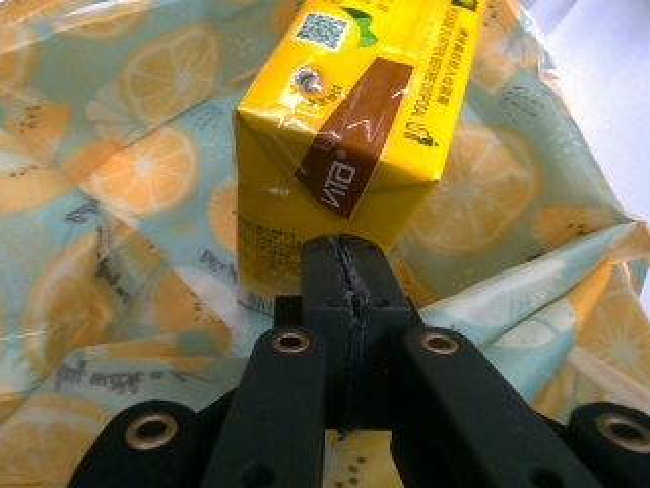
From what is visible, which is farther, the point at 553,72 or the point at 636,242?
the point at 553,72

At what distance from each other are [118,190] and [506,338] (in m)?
0.159

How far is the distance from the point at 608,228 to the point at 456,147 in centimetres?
5.7

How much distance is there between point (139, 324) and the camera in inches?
6.20

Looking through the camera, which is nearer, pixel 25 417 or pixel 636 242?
pixel 25 417

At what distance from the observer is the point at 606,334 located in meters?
0.152

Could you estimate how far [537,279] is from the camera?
4.49 inches

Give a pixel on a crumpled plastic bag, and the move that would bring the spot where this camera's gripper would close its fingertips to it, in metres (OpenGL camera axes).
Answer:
[21,204], offset (-0.087, 0.019, -0.003)

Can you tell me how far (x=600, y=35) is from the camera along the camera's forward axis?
293mm

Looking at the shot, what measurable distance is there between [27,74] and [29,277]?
3.07 inches

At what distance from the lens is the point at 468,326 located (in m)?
0.107

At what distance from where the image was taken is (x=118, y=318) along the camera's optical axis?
6.04 inches

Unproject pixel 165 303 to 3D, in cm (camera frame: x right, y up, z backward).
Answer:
(-6.0, -2.3, -16.3)

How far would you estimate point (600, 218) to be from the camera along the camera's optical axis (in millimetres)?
124

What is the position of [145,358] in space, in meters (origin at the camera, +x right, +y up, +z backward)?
(-0.039, -0.025, -0.093)

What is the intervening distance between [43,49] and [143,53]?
0.032 meters

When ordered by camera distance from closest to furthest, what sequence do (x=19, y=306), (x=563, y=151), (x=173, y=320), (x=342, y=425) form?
(x=342, y=425) → (x=19, y=306) → (x=563, y=151) → (x=173, y=320)

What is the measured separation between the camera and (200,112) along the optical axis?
206mm

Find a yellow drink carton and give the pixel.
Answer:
[356, 112]
